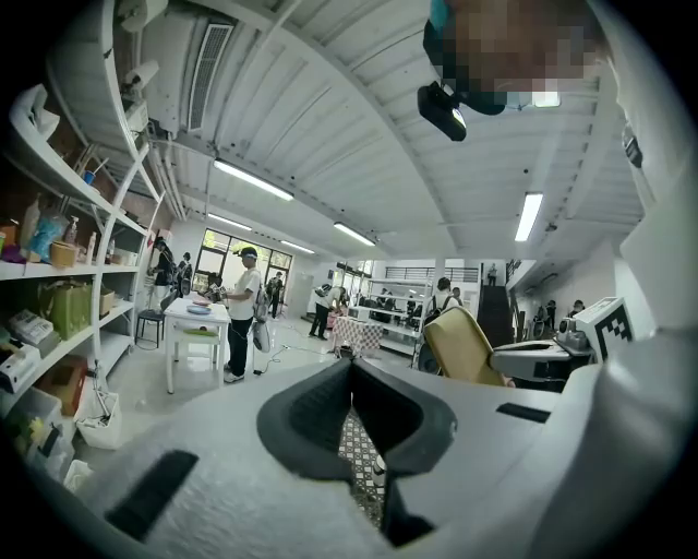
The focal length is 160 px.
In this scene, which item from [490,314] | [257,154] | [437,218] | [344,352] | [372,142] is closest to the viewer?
[372,142]

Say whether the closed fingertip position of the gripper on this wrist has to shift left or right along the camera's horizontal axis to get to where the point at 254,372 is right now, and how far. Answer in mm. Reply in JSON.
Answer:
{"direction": "left", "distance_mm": 1192}

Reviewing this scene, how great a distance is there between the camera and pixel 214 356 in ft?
5.54

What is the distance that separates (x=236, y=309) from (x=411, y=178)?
2.73 m

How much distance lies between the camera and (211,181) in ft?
8.13

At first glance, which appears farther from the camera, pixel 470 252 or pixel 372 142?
pixel 470 252

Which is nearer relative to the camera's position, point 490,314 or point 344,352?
point 344,352

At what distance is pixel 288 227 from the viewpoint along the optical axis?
14.722 feet

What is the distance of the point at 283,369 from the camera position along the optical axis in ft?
6.85

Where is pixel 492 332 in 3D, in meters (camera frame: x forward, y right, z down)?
(4.250, 4.713, 1.789)

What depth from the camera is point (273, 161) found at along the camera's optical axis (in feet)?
6.58

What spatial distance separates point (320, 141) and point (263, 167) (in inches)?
44.75

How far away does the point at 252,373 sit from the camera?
1.74m

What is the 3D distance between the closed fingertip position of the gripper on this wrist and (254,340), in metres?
2.17

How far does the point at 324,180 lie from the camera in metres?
2.38

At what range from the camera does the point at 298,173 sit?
2254 mm

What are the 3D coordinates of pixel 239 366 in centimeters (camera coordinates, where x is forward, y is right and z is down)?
(154.1, -124.9, 100.8)

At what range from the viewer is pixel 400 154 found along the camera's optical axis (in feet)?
4.71

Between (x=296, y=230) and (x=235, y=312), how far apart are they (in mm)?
3538

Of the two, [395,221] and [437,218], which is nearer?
[437,218]

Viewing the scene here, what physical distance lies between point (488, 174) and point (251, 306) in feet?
10.61

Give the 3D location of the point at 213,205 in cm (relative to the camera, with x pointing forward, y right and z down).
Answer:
(318.2, -334.8, -178.7)

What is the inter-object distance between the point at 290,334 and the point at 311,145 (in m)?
3.80

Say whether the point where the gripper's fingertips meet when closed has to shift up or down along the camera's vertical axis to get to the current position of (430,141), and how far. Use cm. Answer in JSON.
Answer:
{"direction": "up", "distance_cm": 151.3}

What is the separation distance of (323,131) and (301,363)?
126.92 inches

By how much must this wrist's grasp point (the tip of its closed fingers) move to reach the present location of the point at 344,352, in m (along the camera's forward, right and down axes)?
(2.922, -0.103, 1.386)

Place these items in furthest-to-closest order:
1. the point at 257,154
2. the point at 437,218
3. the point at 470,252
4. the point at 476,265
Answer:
the point at 476,265
the point at 470,252
the point at 437,218
the point at 257,154
